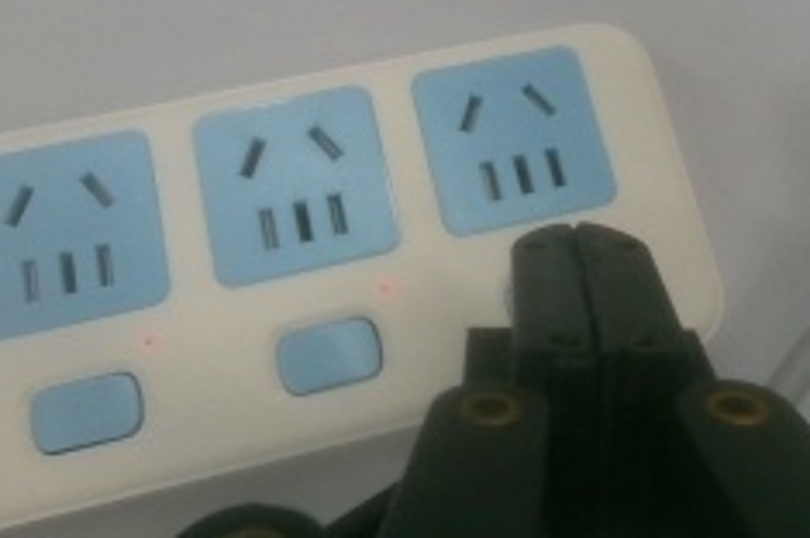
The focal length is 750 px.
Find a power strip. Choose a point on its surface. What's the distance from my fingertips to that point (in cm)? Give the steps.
Where the fingertips would meet: pixel (564, 281), depth: about 11.2 cm
Power strip: pixel (118, 305), depth: about 13.2 cm
Ahead = object depth - fingertip depth = 13.2 - 11.2 = 2.0 cm
Right of the fingertips: about -7.7 cm
Down from the fingertips: about 0.5 cm
Total distance = sqrt(ahead^2 + right^2 + down^2) = sqrt(2.0^2 + (-7.7)^2 + 0.5^2) = 8.0 cm
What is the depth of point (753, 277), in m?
0.176
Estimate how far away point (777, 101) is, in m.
0.187
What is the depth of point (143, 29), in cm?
17.7
